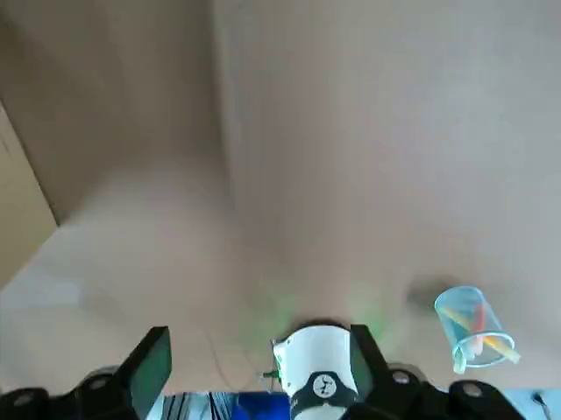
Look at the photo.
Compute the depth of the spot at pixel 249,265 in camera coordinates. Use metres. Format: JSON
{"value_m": 0.558}
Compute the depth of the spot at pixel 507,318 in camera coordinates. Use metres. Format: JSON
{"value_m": 0.623}
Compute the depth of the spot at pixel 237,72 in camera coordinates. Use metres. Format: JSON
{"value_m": 0.384}
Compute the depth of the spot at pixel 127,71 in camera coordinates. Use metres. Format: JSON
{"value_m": 0.385}
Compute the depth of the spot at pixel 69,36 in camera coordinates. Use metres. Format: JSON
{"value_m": 0.365}
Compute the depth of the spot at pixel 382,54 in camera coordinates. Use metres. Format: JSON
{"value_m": 0.370}
